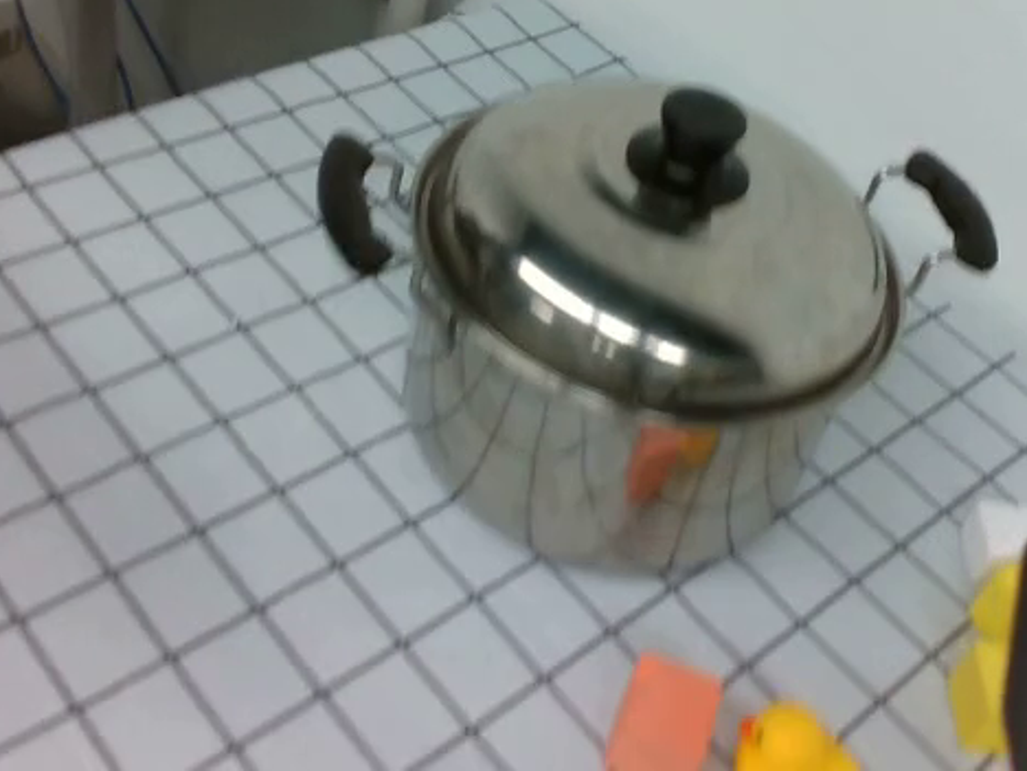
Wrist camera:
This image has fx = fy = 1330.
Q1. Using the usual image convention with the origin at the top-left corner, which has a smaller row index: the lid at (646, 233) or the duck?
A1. The lid.

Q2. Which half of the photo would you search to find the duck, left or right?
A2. Right.

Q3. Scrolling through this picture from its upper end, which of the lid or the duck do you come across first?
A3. The lid.

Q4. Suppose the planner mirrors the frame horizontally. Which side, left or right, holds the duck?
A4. Left.

